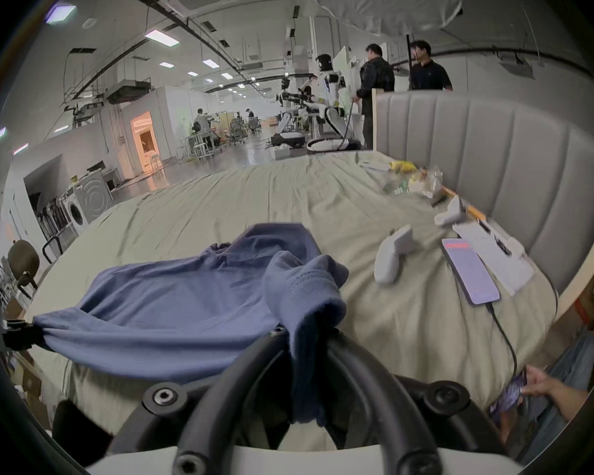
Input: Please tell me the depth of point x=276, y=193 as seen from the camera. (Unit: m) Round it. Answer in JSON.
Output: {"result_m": 0.59}
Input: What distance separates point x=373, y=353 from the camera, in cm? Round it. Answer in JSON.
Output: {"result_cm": 19}
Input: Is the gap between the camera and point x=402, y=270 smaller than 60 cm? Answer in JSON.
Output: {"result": true}
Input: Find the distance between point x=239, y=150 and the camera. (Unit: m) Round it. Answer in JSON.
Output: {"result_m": 4.70}
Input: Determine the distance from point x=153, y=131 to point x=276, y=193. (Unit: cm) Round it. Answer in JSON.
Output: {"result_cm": 766}
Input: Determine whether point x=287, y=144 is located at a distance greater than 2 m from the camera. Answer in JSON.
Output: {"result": true}
